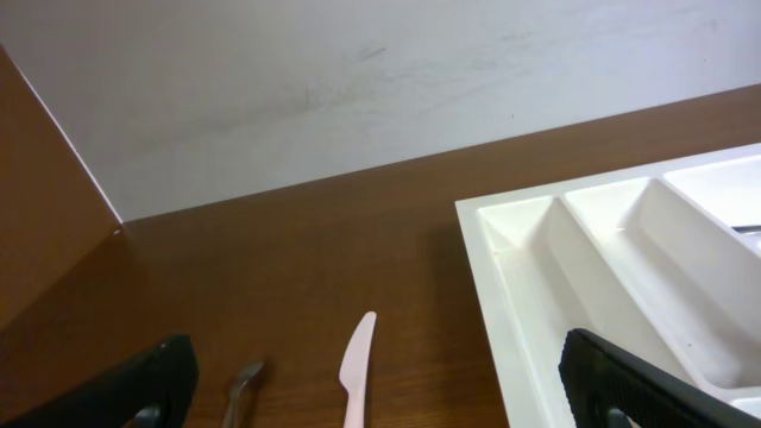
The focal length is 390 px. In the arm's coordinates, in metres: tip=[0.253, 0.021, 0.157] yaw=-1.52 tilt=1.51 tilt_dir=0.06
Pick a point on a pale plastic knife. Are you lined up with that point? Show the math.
Pale plastic knife: pixel (352, 375)
Going straight down, the gripper lands: below the image
Offset right in the image ≈ -0.062 m
Offset up in the image ≈ 0.125 m
Image right, in the arm's axes = (cos(yaw), sin(yaw)) = (cos(-1.52), sin(-1.52)) = (0.051, -0.999)
Image up, in the arm's axes = (-sin(yaw), cos(yaw)) = (0.999, 0.051)
Move = offset right × image right + offset up × image up = -0.062 × (0.051, -0.999) + 0.125 × (0.999, 0.051) = (0.122, 0.068) m
Goal = tip + move = (0.253, 0.021) + (0.122, 0.068) = (0.375, 0.089) m
Distance to move = √(0.122² + 0.068²) = 0.140 m
Lined up (within 0.02 m)? 0.140 ≥ 0.02, so no
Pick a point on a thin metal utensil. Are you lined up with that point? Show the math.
Thin metal utensil: pixel (246, 373)
Going straight down, the gripper lands: below the image
Offset right in the image ≈ -0.149 m
Offset up in the image ≈ 0.138 m
Image right, in the arm's axes = (cos(yaw), sin(yaw)) = (cos(-1.52), sin(-1.52)) = (0.051, -0.999)
Image up, in the arm's axes = (-sin(yaw), cos(yaw)) = (0.999, 0.051)
Move = offset right × image right + offset up × image up = -0.149 × (0.051, -0.999) + 0.138 × (0.999, 0.051) = (0.130, 0.156) m
Goal = tip + move = (0.253, 0.021) + (0.130, 0.156) = (0.383, 0.177) m
Distance to move = √(0.130² + 0.156²) = 0.203 m
Lined up (within 0.02 m)? 0.203 ≥ 0.02, so no
